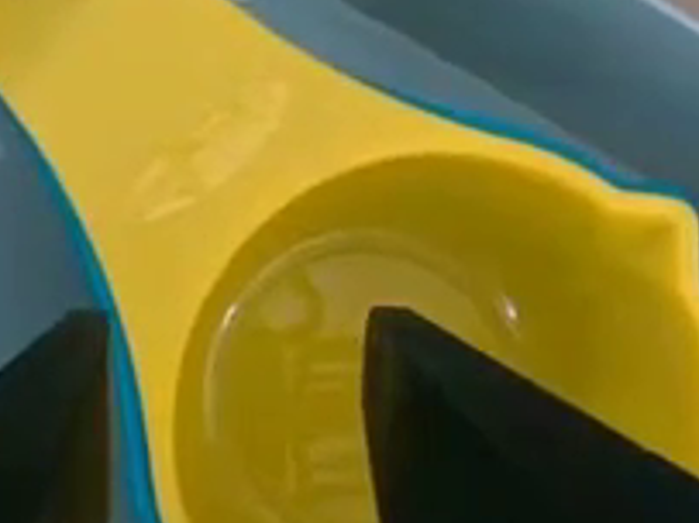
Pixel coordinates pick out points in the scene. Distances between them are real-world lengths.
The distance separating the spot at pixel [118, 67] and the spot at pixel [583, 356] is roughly 0.08 m.
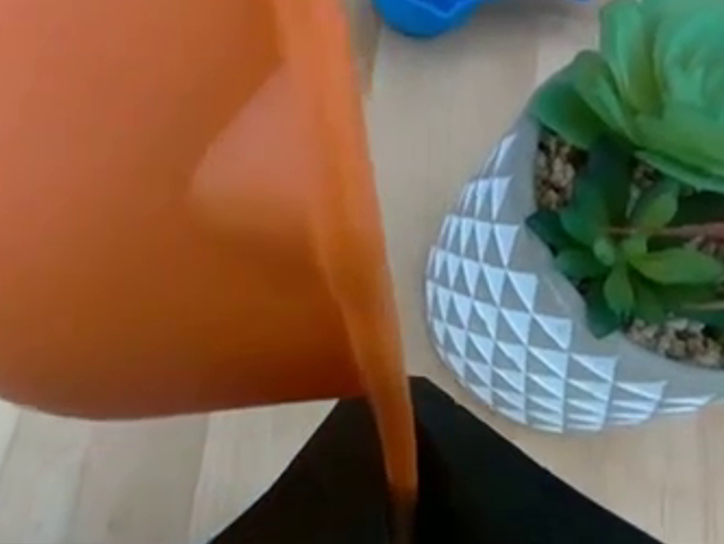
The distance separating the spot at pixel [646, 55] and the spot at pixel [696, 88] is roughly 0.02 m.
